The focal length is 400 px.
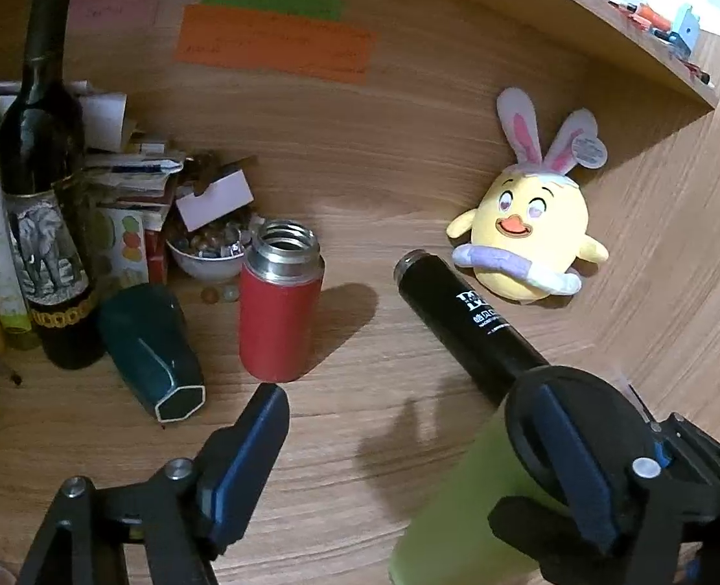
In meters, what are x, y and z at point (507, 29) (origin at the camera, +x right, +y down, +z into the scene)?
(0.174, -0.332, 0.393)

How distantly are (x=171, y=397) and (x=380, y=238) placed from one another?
0.367 metres

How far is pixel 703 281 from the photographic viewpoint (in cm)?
32.6

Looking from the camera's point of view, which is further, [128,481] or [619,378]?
[619,378]

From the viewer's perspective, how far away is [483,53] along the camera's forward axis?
41.2 cm

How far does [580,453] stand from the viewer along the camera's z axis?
3.03 inches

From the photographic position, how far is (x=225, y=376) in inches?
12.78

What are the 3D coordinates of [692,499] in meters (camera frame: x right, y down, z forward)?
(0.070, 0.047, 0.055)

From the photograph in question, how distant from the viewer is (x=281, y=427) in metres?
0.114

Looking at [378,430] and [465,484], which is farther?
[378,430]

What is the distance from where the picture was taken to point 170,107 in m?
0.355

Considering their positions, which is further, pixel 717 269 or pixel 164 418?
pixel 717 269

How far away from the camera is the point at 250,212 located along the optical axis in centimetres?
41.6

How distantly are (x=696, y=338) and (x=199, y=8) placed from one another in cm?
64.8

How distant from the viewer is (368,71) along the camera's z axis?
0.398 meters

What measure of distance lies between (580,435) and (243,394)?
11.14 inches

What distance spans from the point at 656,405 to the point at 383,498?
0.373 meters

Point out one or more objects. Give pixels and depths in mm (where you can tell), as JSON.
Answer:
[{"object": "black cylindrical flask", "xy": [465, 326], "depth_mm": 371}, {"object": "yellow plush chick", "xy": [530, 229], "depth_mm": 447}, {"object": "wine bottle", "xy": [47, 177]}, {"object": "red thermos", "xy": [280, 307], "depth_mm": 278}, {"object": "teal tipped cup", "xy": [154, 352], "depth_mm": 253}]
